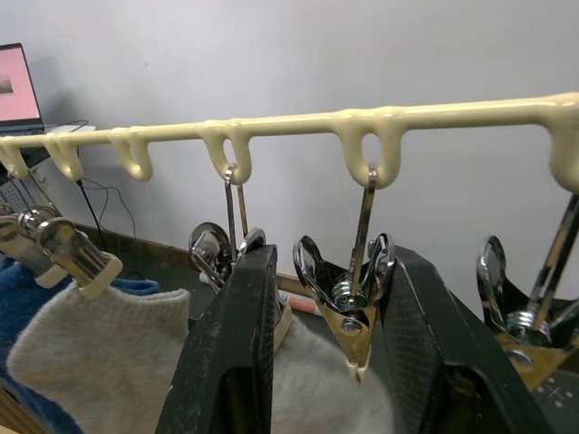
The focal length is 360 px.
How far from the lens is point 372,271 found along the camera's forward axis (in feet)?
0.322

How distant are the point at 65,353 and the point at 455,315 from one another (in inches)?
6.41

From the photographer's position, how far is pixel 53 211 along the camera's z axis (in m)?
0.153

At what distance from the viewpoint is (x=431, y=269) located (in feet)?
0.264

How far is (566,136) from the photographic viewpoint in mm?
76

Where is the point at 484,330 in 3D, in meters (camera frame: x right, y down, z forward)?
(0.036, 0.021, 0.066)

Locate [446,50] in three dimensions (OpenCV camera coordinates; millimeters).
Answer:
(292, -310, 663)

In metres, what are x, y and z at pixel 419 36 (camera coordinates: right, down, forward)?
(0.243, -0.339, 0.670)

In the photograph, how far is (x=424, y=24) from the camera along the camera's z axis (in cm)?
65.6

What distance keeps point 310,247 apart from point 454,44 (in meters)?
0.700

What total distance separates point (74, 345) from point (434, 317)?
0.157 m

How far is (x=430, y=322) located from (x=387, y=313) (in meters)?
0.027

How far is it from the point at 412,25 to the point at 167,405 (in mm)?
761

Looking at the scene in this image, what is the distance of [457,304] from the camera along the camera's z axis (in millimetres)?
71

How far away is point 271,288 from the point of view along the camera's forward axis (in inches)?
3.30

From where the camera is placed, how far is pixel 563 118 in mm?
74

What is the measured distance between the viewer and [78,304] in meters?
0.153
